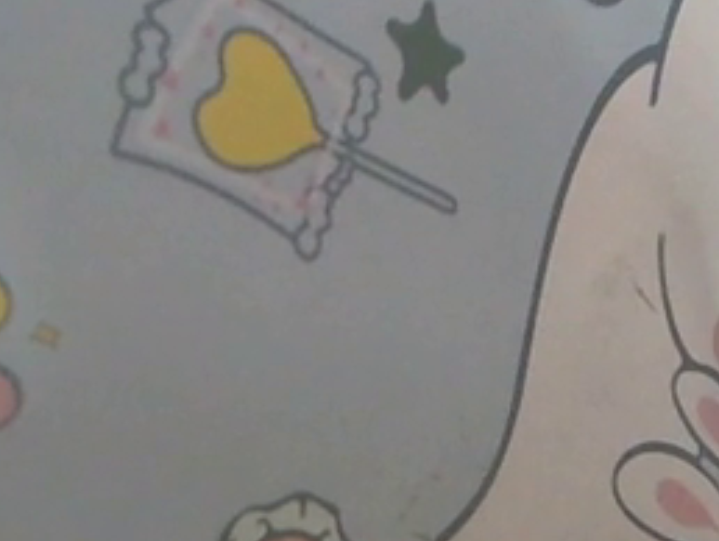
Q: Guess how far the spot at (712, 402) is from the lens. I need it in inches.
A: 3.5 in
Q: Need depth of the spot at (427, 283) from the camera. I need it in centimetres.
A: 7.2 cm
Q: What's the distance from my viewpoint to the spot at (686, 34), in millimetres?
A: 86 mm
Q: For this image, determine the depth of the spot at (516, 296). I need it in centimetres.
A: 7.6 cm
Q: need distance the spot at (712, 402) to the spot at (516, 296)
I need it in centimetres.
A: 2.3 cm
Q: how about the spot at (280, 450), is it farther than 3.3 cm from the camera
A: Yes
